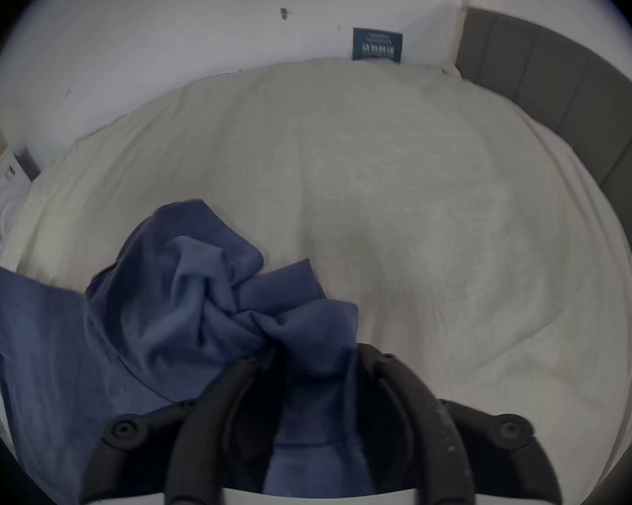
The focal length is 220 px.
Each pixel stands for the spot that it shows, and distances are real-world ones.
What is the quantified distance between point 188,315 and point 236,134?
20.1 cm

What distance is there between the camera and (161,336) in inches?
3.84

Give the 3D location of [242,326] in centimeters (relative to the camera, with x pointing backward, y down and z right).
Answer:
(-10.7, 3.9, -3.9)

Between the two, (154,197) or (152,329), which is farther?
(154,197)

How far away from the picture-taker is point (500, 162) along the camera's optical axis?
0.177m

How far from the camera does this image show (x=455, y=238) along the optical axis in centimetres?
13.4

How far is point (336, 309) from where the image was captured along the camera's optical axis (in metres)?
0.105

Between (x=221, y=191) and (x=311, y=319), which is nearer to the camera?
(x=311, y=319)

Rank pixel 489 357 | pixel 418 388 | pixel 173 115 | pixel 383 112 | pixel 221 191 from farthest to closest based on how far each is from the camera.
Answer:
pixel 173 115 > pixel 383 112 > pixel 221 191 > pixel 489 357 > pixel 418 388

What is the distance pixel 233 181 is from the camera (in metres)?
0.169

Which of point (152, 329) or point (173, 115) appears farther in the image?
point (173, 115)

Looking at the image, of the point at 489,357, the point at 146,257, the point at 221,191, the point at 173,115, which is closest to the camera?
the point at 489,357

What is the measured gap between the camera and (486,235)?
0.438 ft

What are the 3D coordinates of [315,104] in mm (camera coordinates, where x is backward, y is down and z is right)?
(-245, -195, -1)

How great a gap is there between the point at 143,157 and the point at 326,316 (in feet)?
0.991

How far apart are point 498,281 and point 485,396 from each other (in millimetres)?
78

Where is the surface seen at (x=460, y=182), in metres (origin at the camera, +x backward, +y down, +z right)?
(-0.160, -0.063, 0.129)

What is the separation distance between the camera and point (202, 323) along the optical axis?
0.106 metres

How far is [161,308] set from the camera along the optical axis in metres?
0.111

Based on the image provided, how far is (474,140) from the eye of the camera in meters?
0.198

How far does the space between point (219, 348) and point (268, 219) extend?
0.088m

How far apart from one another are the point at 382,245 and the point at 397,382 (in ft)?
0.279

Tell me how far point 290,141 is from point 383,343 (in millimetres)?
192
